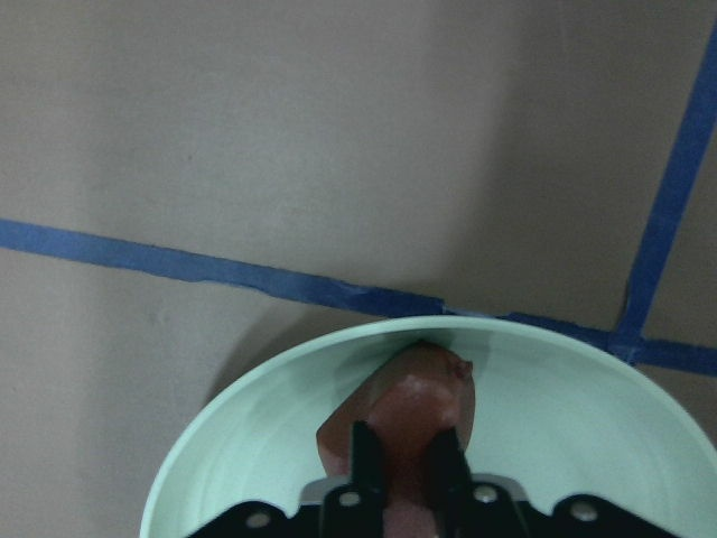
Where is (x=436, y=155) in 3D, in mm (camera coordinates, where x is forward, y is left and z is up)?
(159, -23, 35)

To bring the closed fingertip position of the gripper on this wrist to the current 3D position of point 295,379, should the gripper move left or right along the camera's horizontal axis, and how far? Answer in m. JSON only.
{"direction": "left", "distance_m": 0.034}

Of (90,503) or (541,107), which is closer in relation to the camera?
(541,107)

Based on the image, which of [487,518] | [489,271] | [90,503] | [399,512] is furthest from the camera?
[90,503]

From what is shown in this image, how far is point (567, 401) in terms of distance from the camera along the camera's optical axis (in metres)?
0.17

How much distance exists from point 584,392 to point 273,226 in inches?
4.44

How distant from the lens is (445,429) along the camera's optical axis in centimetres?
14.8

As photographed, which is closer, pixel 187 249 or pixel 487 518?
pixel 487 518

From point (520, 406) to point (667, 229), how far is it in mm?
74

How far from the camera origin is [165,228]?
169mm

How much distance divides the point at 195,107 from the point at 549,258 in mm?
120

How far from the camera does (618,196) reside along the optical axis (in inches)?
6.32

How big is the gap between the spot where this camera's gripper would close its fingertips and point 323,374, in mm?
35

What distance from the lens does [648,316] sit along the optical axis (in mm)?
171

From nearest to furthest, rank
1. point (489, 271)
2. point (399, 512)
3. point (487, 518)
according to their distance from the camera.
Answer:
point (487, 518) → point (399, 512) → point (489, 271)

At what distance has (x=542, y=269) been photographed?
0.550 ft

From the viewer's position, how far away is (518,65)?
151 mm

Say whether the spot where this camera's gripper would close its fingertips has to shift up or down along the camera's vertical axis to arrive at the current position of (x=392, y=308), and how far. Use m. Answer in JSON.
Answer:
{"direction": "up", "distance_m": 0.045}

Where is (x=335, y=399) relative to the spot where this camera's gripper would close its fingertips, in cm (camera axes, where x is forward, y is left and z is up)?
(1.5, 2.1, 1.4)

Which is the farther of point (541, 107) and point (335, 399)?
point (335, 399)

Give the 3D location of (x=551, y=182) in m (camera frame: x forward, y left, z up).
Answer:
(0.160, -0.059, 0.027)

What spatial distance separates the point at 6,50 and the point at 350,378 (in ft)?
0.48

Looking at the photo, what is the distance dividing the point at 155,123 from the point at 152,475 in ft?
0.42

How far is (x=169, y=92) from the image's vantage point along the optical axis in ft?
0.51

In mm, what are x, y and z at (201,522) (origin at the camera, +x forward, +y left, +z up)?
(188, 58, -91)

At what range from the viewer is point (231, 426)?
17.2cm

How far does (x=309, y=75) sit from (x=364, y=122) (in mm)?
21
